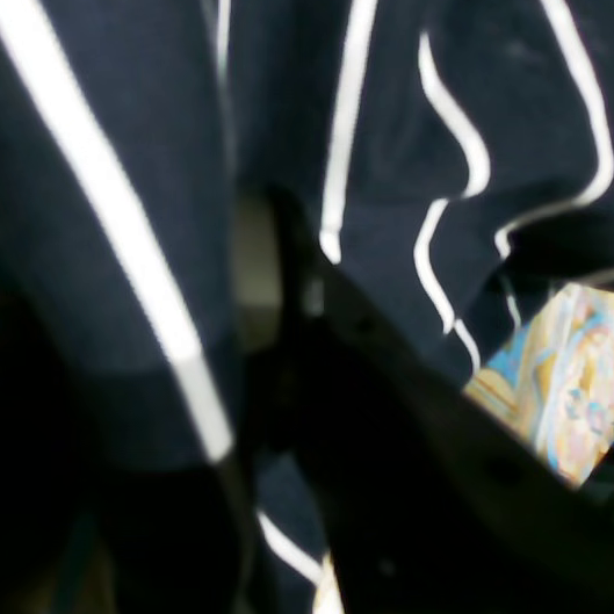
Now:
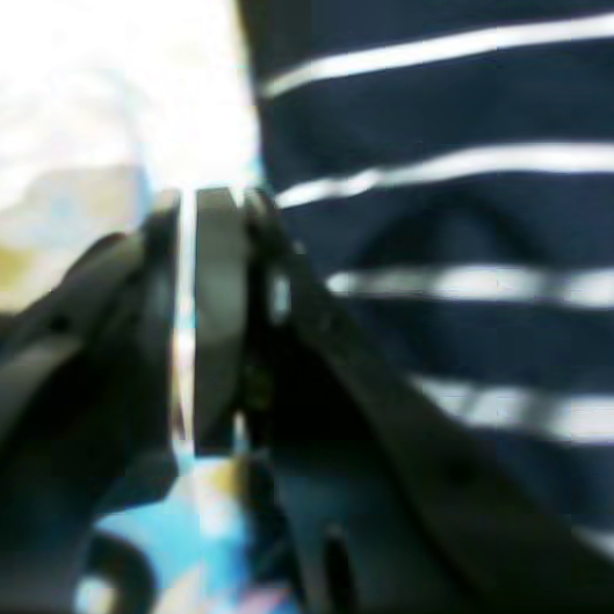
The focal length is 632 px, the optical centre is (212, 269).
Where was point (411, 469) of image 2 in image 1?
on the gripper
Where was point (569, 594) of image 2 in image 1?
on the gripper
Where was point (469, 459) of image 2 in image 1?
on the gripper
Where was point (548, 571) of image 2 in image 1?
on the gripper
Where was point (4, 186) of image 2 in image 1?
out of view
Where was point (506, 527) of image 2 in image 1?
on the gripper
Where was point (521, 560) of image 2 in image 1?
on the gripper
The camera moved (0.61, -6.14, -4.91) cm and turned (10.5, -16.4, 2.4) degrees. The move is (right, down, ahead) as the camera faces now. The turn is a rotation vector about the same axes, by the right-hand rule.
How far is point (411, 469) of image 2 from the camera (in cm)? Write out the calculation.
Match in image 1: it moves with the camera, so can't triangulate
Depth by eye ~ 6.4 cm
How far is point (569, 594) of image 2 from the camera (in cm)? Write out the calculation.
Match in image 1: it moves with the camera, so can't triangulate
Depth by eye ~ 5.2 cm
